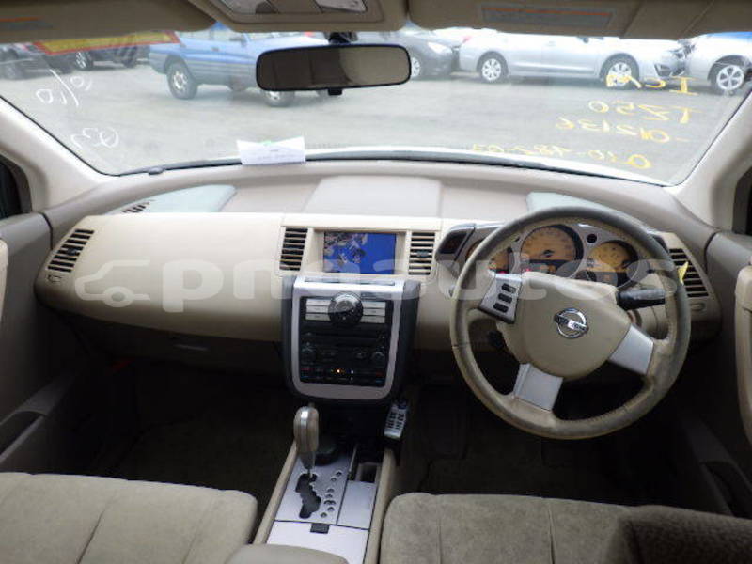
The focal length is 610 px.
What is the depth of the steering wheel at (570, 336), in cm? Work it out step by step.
Opposite edges: (450, 322), (690, 322)
Actual size ≈ 40.0 cm
Size in the image = 690 − 450 = 240 px
Depth = focal length × actual size / size in the image = 610 × 40.0 / 240 = 101.7 cm
